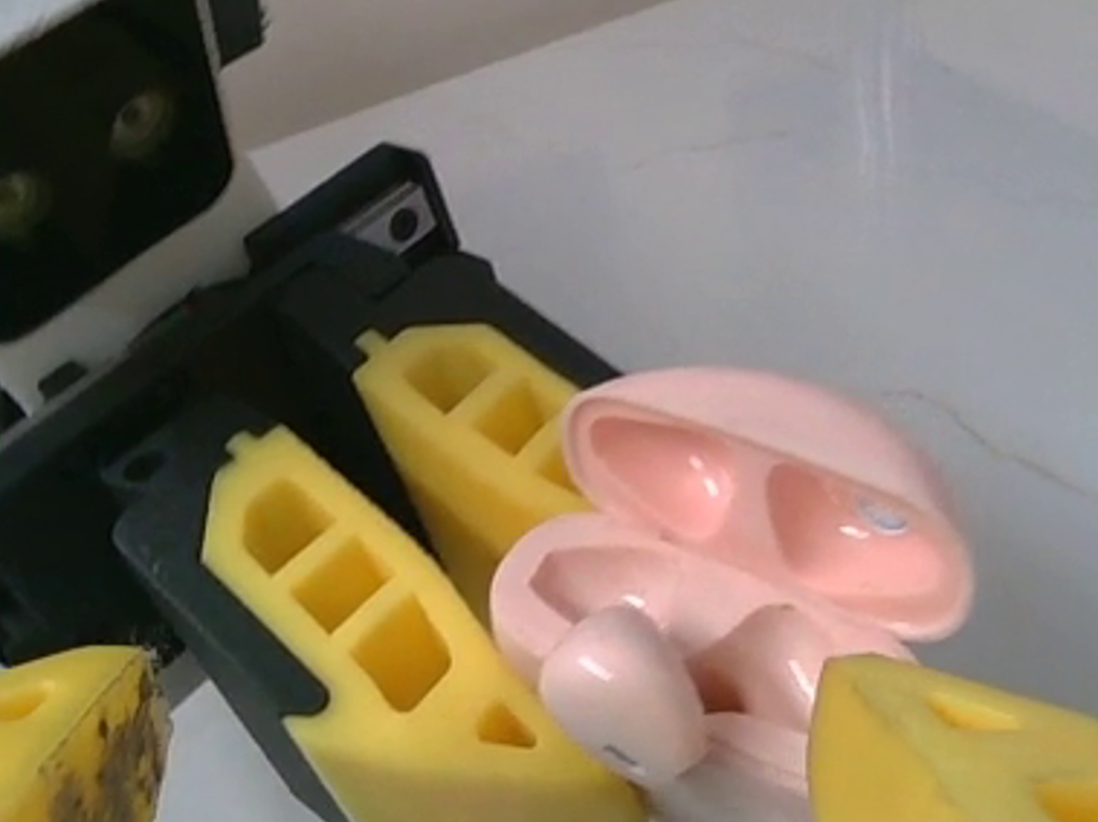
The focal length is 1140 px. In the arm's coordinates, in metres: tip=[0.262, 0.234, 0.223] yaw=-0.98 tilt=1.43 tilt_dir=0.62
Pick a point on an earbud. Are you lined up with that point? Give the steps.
Earbud: pixel (627, 681)
Where the gripper would land if lowered straight down: below the picture
Offset right in the picture ≈ 0.011 m
Offset up in the picture ≈ 0.005 m
Picture right, in the arm's axes = (cos(yaw), sin(yaw)) = (cos(-0.98), sin(-0.98)) = (0.557, -0.830)
Picture up, in the arm's axes = (-sin(yaw), cos(yaw)) = (0.830, 0.557)
Move = offset right × picture right + offset up × picture up = 0.011 × (0.557, -0.830) + 0.005 × (0.830, 0.557) = (0.010, -0.006) m
Target = tip + move = (0.262, 0.234) + (0.010, -0.006) = (0.272, 0.228) m
Distance to move = √(0.010² + (-0.006)²) = 0.012 m
Lined up (within 0.02 m)? 0.012 < 0.02, so yes
